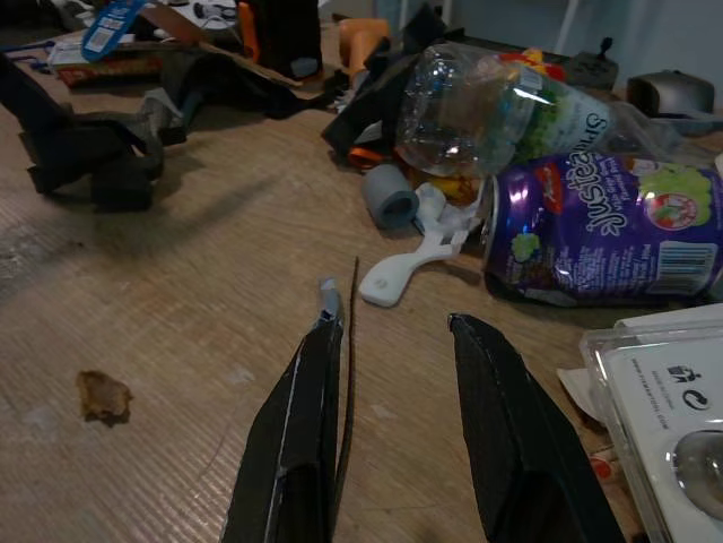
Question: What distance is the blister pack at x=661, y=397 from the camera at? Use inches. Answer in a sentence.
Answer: From where the picture was taken, the blister pack at x=661, y=397 is about 6.5 inches away.

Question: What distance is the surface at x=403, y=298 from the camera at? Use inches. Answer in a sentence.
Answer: From where the picture was taken, the surface at x=403, y=298 is about 9.9 inches away.

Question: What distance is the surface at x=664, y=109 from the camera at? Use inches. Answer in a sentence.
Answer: From where the picture was taken, the surface at x=664, y=109 is about 14.6 inches away.

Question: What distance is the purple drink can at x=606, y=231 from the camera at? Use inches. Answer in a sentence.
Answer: From where the picture was taken, the purple drink can at x=606, y=231 is about 8.3 inches away.

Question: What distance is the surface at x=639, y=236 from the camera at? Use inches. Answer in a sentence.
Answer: From where the picture was taken, the surface at x=639, y=236 is about 8.1 inches away.

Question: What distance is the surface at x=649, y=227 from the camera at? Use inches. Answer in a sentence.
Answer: From where the picture was taken, the surface at x=649, y=227 is about 8.1 inches away.

